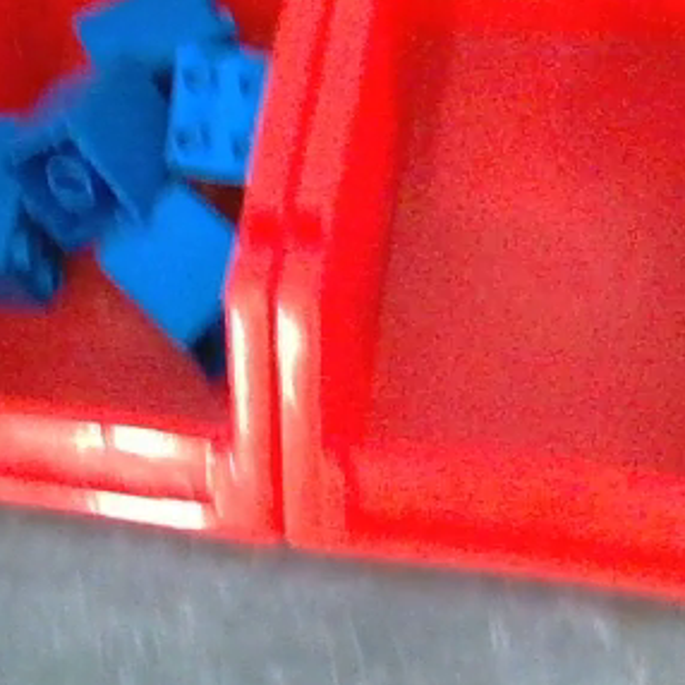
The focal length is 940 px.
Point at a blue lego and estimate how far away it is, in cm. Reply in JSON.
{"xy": [216, 89], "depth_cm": 24.9}
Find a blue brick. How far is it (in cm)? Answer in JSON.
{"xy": [164, 13], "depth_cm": 27.5}
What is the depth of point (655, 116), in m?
0.272
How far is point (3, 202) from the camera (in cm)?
26.3
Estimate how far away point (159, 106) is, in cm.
26.2
